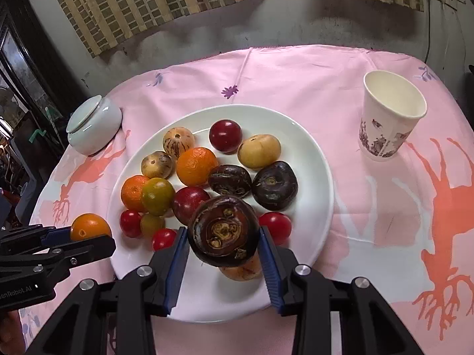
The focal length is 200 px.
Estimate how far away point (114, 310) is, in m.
0.06
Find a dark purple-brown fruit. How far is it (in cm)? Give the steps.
Position in the image: (224, 225)
Opposite edges: (223, 195), (223, 266)
Size in the image = 266 - 195 = 71 px
Actual size ~ 4.1 cm
Distance = focal length * actual size / size in the image = 200 * 4.1 / 71 = 11.5 cm
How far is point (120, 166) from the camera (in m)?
0.32
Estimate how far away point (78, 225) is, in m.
0.13
